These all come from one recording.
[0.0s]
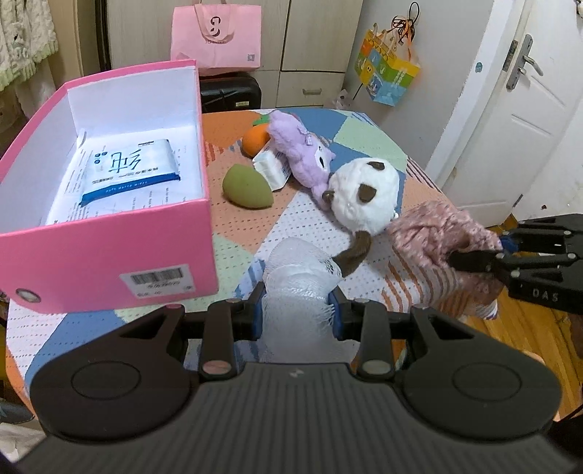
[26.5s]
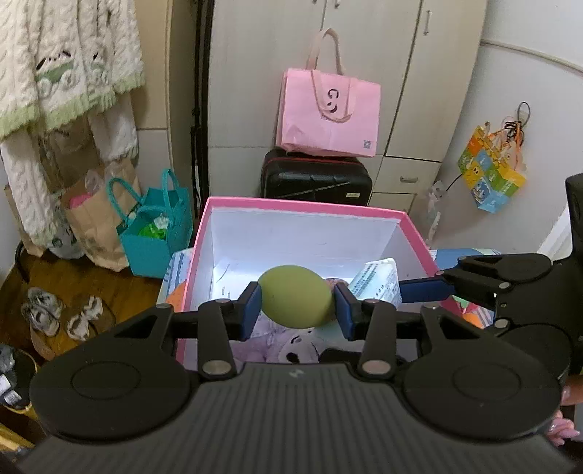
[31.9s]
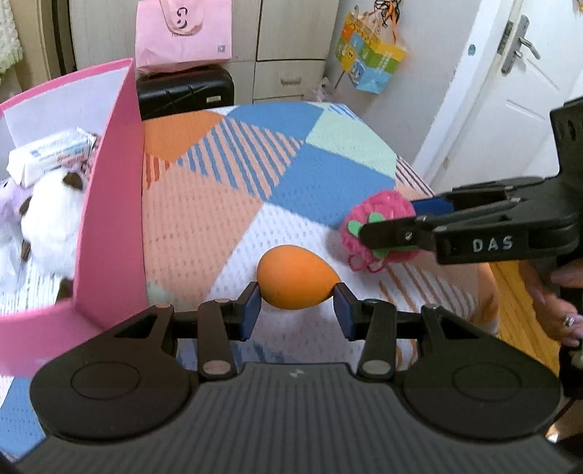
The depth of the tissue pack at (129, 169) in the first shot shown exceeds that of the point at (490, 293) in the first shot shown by 9.2 cm.
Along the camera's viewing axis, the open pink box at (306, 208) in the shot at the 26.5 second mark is 26.4 cm out.
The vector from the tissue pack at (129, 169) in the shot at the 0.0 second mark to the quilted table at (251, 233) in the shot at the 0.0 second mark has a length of 16.7 cm.
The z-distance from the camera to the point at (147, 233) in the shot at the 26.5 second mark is 84.0 cm.
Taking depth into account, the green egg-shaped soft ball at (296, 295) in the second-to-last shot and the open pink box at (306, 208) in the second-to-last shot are 12.5 cm apart.
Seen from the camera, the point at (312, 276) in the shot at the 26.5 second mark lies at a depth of 16.1 cm.
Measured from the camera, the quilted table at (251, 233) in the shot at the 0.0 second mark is 26.8 cm away.
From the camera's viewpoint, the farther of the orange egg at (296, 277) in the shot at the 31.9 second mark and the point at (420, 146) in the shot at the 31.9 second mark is the point at (420, 146) in the shot at the 31.9 second mark.
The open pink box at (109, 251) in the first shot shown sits 13.4 cm from the camera.
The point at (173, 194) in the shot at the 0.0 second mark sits 28.0 cm from the camera.
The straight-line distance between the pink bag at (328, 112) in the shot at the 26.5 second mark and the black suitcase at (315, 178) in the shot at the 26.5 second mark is 21.3 cm.
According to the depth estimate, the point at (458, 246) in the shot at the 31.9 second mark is 11.7 cm from the camera.
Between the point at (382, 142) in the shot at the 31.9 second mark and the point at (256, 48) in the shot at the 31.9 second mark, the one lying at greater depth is the point at (256, 48) in the shot at the 31.9 second mark.
